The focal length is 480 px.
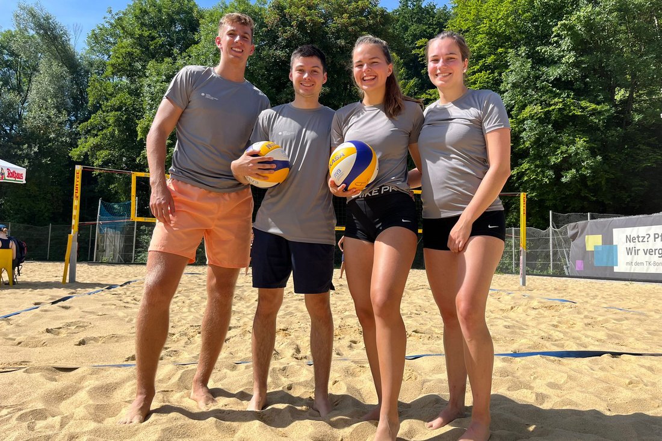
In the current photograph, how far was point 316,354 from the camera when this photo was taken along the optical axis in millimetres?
2531

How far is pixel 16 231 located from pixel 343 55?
1531cm

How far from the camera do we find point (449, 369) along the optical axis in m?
2.36

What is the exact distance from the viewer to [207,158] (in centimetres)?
259

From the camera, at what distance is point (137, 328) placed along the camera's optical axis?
2.31 m

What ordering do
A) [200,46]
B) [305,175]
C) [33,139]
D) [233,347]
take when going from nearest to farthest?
1. [305,175]
2. [233,347]
3. [200,46]
4. [33,139]

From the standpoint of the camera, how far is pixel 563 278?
1281 cm

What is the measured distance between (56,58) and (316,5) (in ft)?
53.5

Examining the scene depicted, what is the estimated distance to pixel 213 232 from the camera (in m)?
2.64

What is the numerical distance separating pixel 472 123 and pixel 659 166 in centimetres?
2134

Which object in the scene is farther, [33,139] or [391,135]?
[33,139]

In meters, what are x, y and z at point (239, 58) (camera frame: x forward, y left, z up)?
(2.71, 0.52, 0.92)

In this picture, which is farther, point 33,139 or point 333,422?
point 33,139

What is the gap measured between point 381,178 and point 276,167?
524 millimetres

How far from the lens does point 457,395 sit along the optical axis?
7.61 feet

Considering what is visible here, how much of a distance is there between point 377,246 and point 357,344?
2.01 metres

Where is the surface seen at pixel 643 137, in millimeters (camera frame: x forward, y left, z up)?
(19141, -12567, 3350)

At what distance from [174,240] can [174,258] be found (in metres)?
0.10

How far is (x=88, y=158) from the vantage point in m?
23.0

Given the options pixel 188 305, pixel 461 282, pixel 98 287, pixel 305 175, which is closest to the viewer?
pixel 461 282

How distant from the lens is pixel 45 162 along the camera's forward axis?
76.5 ft

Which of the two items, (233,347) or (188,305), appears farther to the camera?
(188,305)

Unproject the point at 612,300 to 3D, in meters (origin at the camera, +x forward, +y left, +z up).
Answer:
(7.33, -4.34, -1.24)
